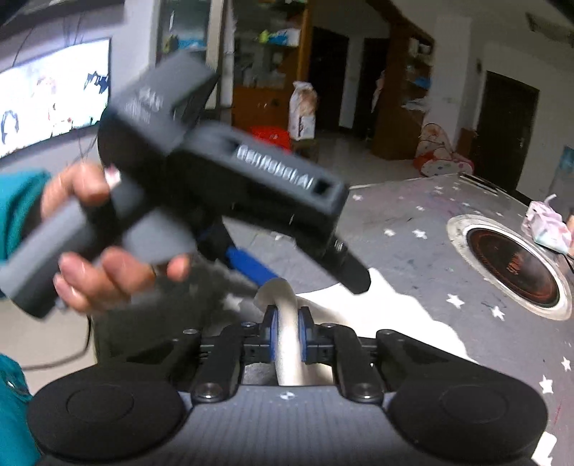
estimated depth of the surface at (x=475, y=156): 350.3 centimetres
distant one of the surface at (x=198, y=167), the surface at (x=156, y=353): the surface at (x=198, y=167)
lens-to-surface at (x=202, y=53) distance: 123.3 centimetres
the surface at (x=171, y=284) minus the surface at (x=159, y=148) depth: 14.9 centimetres
